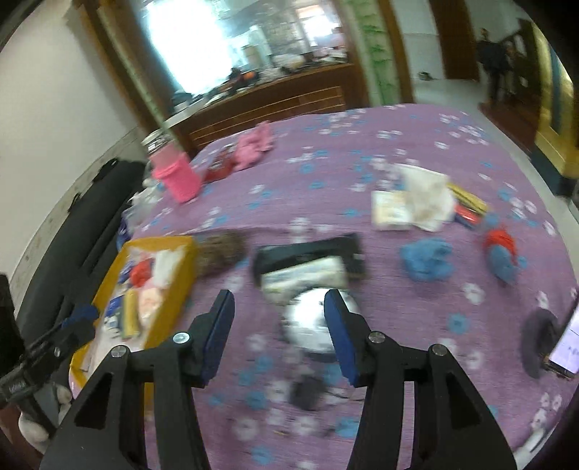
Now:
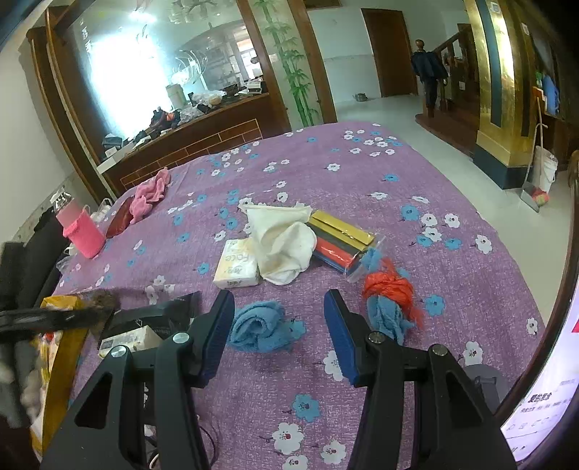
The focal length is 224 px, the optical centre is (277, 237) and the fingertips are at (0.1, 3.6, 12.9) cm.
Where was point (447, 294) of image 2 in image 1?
[529, 256]
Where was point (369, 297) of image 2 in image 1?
[492, 246]
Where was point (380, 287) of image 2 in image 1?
[500, 239]
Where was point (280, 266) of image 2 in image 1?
[430, 216]
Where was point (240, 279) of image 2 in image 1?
[401, 223]
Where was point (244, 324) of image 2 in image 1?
[430, 251]
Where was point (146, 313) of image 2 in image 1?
[317, 247]
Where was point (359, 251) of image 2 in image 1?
[481, 214]
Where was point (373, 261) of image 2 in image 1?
[494, 223]
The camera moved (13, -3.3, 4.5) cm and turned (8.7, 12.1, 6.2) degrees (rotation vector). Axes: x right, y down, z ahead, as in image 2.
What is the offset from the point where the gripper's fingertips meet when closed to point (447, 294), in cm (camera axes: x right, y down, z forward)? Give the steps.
In image 1: (529, 256)
Lens distortion: too large to triangulate
Depth by eye: about 15.3 cm
Right of the camera: about 15.1 cm
Down from the camera: about 5.1 cm
From the fingertips = (right, down, depth) - fingertips = (15.1, 5.1, 15.3) - (0.1, 3.6, 12.9) = (15.0, 1.5, 2.4) cm
Is that point where the fingertips would close? no
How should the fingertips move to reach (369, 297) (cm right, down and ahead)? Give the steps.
In image 1: (492, 246)
Lens distortion: too large to triangulate
Depth by eye: about 16.3 cm
Right of the camera: about 7.3 cm
Down from the camera: about 4.8 cm
From the fingertips = (right, down, depth) - fingertips = (7.3, 4.8, 16.3) - (0.1, 3.6, 12.9) = (7.2, 1.2, 3.4) cm
Is that point where the fingertips would close? no
